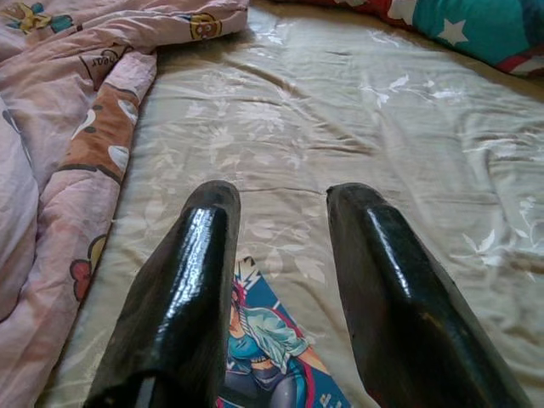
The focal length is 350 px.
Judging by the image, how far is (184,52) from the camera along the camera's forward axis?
0.706 m

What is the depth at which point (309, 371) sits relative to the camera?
0.994ft

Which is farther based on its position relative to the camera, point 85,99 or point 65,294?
point 85,99

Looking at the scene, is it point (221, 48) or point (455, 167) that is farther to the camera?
point (221, 48)

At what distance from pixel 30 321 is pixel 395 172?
0.484 m

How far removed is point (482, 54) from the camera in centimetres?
74.0

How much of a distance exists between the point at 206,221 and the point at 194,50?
730mm

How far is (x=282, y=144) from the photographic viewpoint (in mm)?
543

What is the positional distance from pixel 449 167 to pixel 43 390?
1.900ft

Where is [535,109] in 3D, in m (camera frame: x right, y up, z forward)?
(0.520, 0.175, 0.664)

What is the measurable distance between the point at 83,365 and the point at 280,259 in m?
0.218

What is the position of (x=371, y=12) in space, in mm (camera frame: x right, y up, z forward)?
(257, 478, 869)

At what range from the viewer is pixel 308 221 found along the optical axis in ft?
1.458

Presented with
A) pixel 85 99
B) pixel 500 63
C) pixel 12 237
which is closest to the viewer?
pixel 12 237

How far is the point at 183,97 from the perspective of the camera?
1.987 ft

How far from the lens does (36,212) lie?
0.352m

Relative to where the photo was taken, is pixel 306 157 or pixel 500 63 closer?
pixel 306 157

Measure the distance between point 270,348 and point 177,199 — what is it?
0.746 feet

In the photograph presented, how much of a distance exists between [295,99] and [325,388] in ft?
1.585

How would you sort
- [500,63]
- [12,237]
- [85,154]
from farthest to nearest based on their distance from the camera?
1. [500,63]
2. [85,154]
3. [12,237]

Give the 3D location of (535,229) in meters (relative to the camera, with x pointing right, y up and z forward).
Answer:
(0.364, -0.042, 0.463)

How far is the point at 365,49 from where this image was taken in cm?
77.9

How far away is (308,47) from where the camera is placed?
0.769 meters
